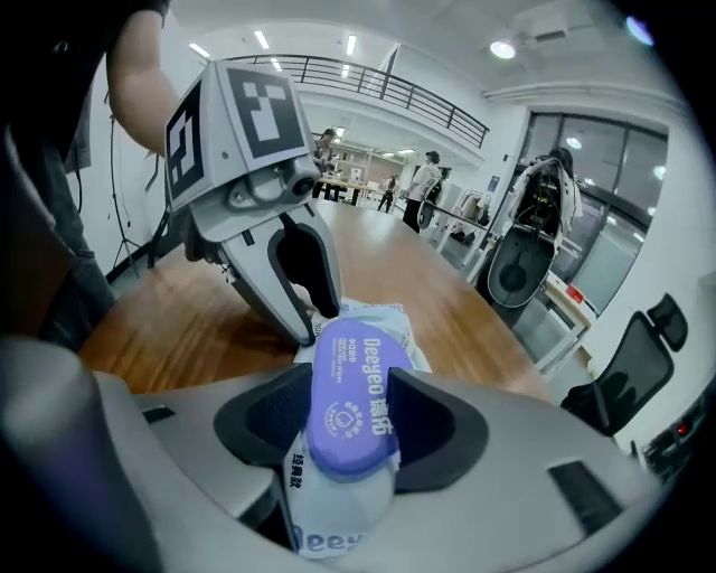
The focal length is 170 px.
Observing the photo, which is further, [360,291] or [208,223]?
[360,291]

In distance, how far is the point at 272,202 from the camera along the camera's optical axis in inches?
4.12

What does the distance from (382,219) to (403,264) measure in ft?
1.231

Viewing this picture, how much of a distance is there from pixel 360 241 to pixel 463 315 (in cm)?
29.3

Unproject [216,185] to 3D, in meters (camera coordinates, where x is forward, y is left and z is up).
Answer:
(0.066, 0.071, 0.051)

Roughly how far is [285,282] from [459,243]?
15.473 ft

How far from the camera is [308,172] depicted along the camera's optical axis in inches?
4.20

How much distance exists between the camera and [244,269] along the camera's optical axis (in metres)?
0.096

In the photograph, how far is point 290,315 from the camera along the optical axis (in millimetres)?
120

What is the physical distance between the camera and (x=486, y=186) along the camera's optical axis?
10.976 ft

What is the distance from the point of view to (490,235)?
356.7 centimetres

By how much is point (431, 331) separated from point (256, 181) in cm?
25.3

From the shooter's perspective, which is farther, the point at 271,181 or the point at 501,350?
the point at 501,350

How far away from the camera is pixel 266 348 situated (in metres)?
0.143

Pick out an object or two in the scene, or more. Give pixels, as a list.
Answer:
- lid (352,398)

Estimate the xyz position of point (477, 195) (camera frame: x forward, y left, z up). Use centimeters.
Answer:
(350.1, -319.8, 230.9)

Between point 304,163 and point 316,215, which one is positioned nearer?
point 304,163

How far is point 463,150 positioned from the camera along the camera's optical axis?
3.172 meters
